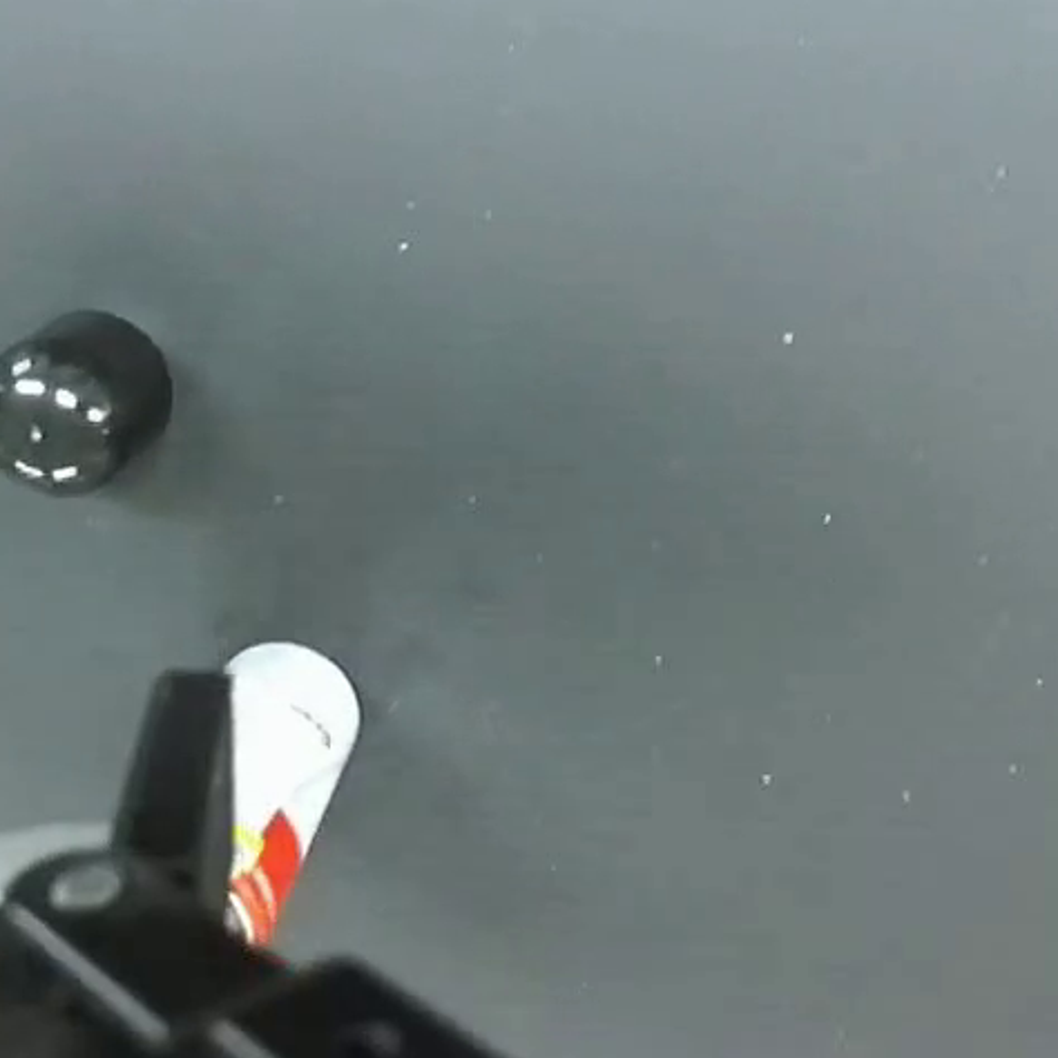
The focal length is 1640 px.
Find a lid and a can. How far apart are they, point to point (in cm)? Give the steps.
Lid: pixel (74, 402), depth ~ 50.4 cm
Can: pixel (293, 731), depth ~ 52.4 cm
Difference across the image ~ 12.3 cm
Depth difference = 52.4 - 50.4 = 2.0 cm
Total distance = sqrt(difference across the image**2 + depth difference**2) = sqrt(12.3**2 + 2.0**2) = 12.5 cm
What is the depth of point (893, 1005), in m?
0.582
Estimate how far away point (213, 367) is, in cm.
53.9
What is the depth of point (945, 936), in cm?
56.8
